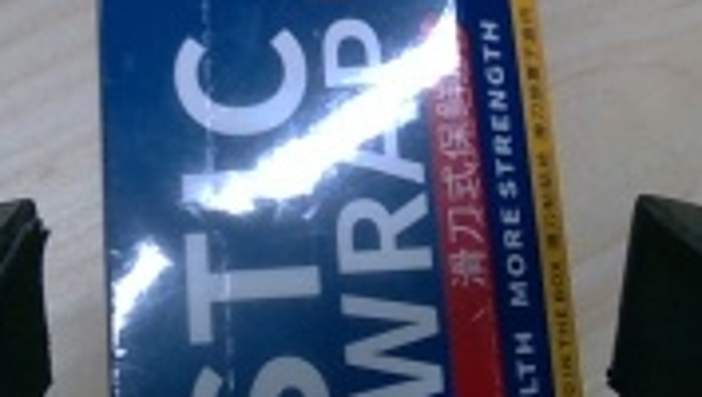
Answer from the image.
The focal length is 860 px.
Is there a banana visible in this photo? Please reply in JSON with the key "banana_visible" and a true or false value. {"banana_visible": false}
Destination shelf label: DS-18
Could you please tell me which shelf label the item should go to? DS-18
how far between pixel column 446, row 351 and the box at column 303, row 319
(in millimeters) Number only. 12
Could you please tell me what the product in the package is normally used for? Covering and wrapping food
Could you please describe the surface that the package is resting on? It is a pale surface with a light wood-grain look.
